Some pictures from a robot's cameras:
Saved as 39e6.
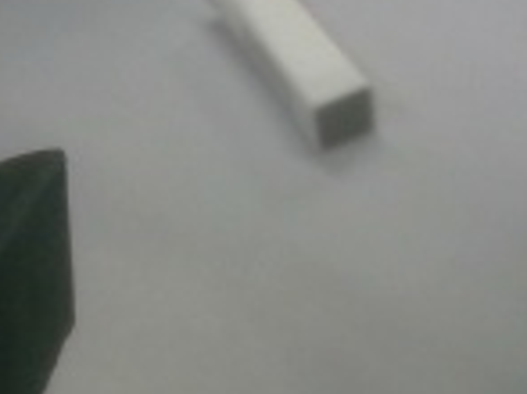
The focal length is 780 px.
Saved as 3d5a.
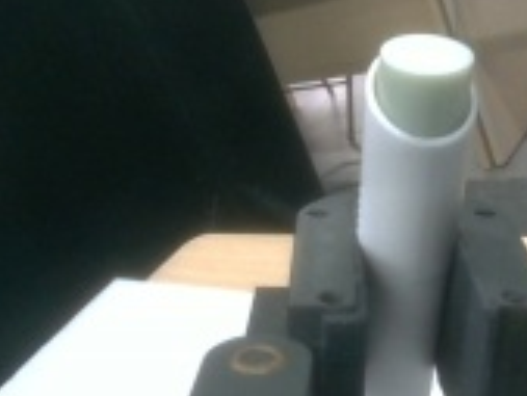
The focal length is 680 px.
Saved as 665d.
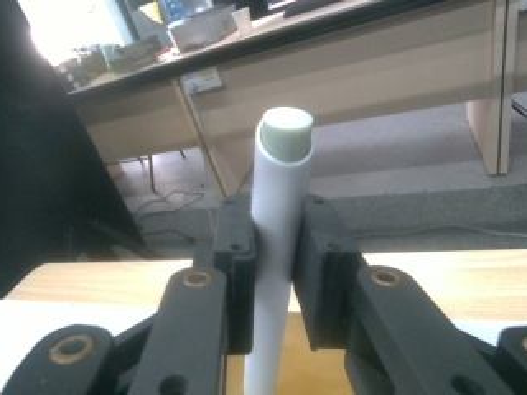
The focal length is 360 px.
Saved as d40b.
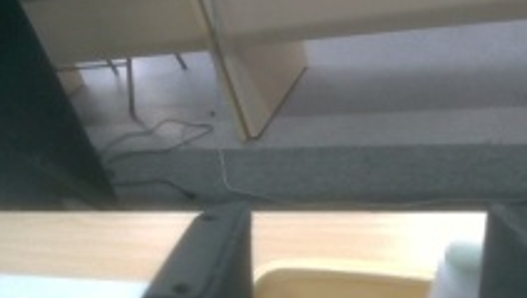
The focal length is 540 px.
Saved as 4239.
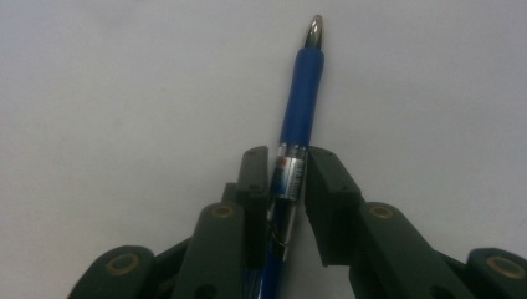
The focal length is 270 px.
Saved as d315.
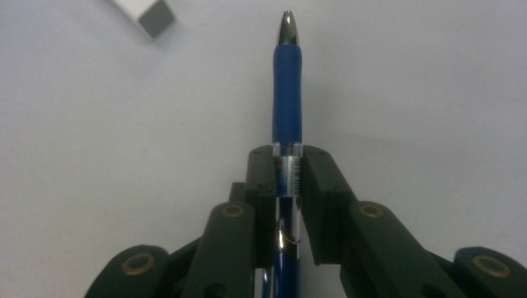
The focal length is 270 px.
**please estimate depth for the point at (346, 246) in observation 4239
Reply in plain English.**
Approximately 7.2 cm.

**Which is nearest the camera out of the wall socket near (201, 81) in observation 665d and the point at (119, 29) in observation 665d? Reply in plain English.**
It looks like the wall socket near (201, 81) in observation 665d is nearer.

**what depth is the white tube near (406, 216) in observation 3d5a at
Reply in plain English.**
Looks like 8.3 cm.

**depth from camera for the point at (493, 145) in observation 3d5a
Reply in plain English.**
Roughly 180.1 cm from the viewpoint.

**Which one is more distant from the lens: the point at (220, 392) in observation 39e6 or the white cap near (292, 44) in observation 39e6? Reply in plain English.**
The white cap near (292, 44) in observation 39e6 is more distant.

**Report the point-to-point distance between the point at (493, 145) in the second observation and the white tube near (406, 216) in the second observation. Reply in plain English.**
Around 183.2 cm, point to point.

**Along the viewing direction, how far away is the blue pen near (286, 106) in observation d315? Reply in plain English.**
About 9.1 cm from the camera.

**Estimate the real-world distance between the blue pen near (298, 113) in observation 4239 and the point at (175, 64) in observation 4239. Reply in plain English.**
I'd say 6.0 cm.

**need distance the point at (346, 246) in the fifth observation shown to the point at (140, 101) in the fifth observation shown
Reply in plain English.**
Straight line: 10.2 cm.

